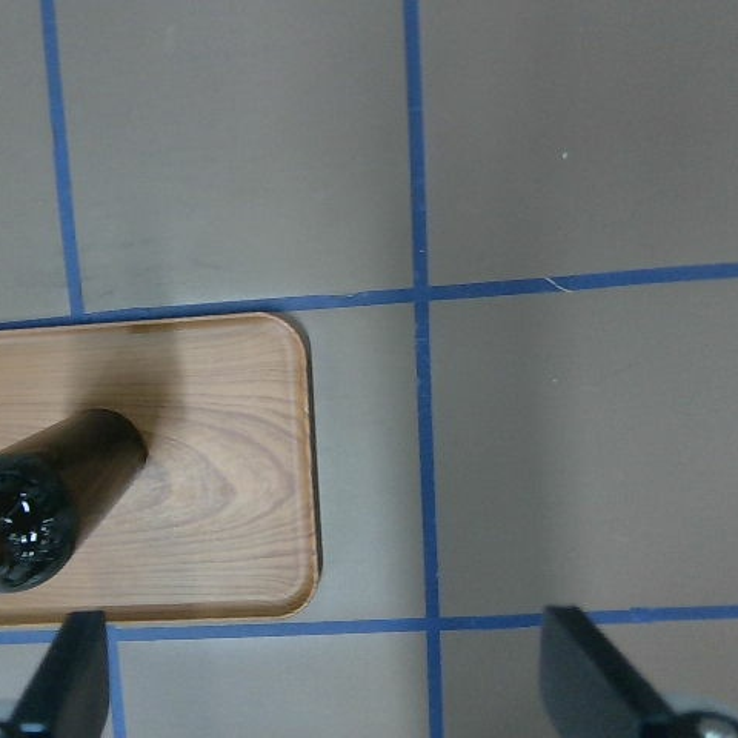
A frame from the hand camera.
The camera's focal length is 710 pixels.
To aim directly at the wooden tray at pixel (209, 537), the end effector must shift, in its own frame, down.
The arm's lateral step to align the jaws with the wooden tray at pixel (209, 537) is 0.05 m left.
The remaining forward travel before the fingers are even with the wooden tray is 0.35 m.
